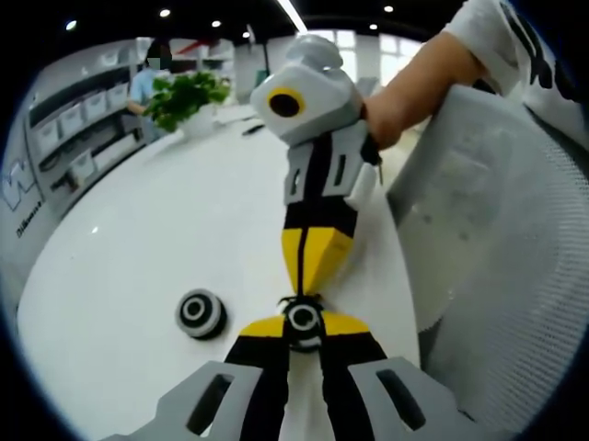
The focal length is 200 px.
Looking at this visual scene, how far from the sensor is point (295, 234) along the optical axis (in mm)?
144

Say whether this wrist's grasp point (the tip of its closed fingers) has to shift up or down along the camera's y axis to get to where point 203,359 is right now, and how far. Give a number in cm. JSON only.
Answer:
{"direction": "down", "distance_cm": 4.6}

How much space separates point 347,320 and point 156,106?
82.4 cm

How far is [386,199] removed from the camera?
249 mm

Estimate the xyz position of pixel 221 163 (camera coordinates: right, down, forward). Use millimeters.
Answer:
(-172, -138, 391)

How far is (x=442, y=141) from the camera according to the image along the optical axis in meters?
0.17

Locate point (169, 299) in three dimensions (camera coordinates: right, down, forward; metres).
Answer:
(-0.128, 0.073, 0.152)

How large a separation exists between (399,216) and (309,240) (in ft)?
0.57

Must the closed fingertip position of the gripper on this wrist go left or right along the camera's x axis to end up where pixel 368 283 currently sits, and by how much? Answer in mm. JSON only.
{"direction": "right", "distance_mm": 57}

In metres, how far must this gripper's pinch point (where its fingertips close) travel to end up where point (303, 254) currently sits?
0.04

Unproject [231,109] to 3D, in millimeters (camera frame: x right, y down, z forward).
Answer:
(-540, -920, 1286)

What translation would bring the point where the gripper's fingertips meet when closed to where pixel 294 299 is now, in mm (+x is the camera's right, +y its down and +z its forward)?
(-7, -6, 17)

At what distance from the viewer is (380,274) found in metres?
0.16

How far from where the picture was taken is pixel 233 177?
0.33 m

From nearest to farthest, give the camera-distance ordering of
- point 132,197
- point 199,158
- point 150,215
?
point 150,215
point 132,197
point 199,158

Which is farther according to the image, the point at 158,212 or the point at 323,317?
the point at 158,212

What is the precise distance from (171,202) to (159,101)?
1.754 feet

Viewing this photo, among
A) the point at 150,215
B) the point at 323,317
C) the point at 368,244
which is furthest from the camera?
the point at 150,215

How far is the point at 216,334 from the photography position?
129mm

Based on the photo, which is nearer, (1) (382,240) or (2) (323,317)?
(2) (323,317)

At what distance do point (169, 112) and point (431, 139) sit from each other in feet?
2.57

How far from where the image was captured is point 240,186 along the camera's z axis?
30.1cm

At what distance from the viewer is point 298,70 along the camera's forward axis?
0.308ft

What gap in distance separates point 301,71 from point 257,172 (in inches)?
9.96

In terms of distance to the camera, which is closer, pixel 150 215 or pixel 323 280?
pixel 323 280

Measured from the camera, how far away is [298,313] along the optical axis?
0.13 meters

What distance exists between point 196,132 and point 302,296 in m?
0.77
